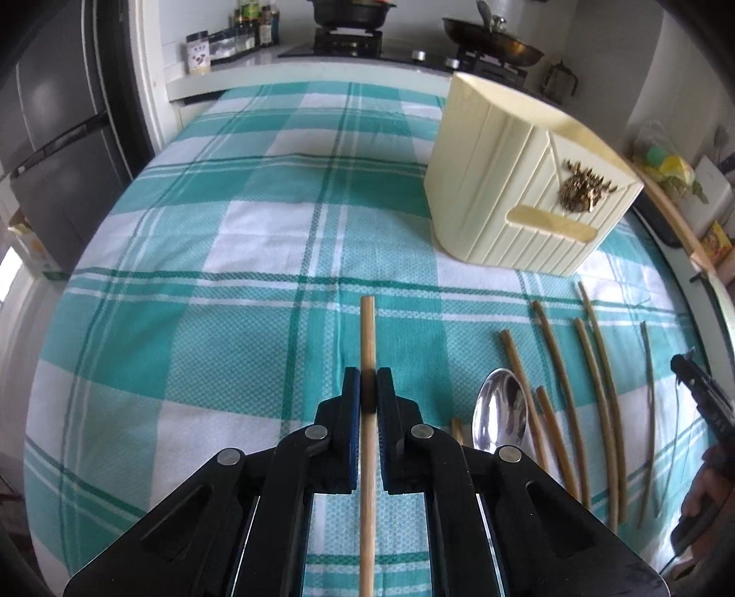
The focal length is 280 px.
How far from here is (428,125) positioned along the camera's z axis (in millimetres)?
369

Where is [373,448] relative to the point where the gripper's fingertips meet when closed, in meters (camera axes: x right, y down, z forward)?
(0.004, 0.027, -0.020)

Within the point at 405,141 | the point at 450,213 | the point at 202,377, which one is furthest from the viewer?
the point at 405,141

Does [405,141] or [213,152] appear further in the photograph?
[405,141]

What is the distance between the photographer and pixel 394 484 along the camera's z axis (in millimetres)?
61

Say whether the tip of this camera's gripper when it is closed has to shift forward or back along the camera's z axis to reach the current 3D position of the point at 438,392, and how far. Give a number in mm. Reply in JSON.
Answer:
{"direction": "forward", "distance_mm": 29}

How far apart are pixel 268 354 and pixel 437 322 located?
0.109 meters

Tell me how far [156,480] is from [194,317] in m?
0.111

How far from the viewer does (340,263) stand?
0.203 meters

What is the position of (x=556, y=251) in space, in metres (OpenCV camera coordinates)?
(0.161, -0.044, 0.196)

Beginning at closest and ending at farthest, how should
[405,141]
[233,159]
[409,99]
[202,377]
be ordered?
[202,377], [233,159], [405,141], [409,99]

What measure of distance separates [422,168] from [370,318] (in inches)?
8.91

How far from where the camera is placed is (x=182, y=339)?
0.512ft

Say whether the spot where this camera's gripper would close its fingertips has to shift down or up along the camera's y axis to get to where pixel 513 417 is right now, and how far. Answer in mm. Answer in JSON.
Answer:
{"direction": "down", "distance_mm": 28}

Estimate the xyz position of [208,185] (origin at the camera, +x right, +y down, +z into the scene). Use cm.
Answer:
(-16.1, -12.2, 24.1)

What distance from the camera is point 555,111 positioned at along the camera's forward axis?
0.611 ft

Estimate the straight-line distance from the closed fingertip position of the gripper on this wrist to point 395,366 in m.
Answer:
0.040

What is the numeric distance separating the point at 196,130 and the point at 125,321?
33.7 centimetres

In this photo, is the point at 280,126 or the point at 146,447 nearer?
the point at 146,447

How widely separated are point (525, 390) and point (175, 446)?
0.220 m

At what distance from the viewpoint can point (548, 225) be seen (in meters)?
0.174

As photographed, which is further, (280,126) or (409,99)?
(409,99)

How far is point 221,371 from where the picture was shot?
0.150m

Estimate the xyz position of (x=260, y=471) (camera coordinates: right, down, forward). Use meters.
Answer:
(-0.027, 0.043, 0.060)

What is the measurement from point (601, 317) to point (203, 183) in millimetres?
425

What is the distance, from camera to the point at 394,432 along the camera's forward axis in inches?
2.90

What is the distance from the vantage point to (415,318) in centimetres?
18.5
